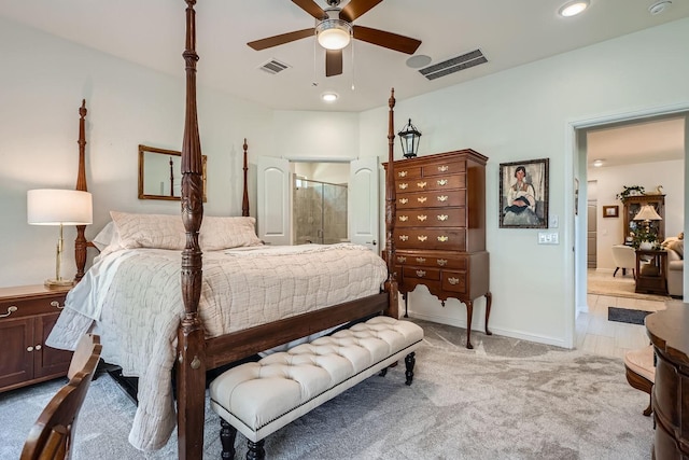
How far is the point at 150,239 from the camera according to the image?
2.89 m

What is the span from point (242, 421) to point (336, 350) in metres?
0.69

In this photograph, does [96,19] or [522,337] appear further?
[522,337]

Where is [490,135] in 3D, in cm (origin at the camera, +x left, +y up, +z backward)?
(-162, 105, -377)

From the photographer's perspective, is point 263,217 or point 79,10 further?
point 263,217

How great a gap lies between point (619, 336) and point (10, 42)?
6263mm

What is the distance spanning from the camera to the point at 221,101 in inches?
163

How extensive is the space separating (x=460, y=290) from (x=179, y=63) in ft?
11.9

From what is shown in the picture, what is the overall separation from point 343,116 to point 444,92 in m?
1.42

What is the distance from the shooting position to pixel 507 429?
6.47 ft

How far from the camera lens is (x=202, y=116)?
397 centimetres

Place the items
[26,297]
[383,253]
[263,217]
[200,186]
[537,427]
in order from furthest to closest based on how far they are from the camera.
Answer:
[263,217], [383,253], [26,297], [537,427], [200,186]

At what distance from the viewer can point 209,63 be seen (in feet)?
11.1

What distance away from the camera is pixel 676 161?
288 inches

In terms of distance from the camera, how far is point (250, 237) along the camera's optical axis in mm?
3732

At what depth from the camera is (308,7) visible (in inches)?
84.6

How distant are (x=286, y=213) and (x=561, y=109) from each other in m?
3.30

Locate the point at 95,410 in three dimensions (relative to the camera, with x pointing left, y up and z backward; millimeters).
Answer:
(1610, -1168, -2189)

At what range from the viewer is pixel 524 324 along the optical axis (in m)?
3.56

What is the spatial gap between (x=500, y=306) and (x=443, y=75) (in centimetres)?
261

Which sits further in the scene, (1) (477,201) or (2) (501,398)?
(1) (477,201)

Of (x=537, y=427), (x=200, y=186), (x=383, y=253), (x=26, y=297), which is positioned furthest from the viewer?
(x=383, y=253)

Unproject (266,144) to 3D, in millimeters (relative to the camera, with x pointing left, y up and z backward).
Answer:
(1063, 1159, -4617)
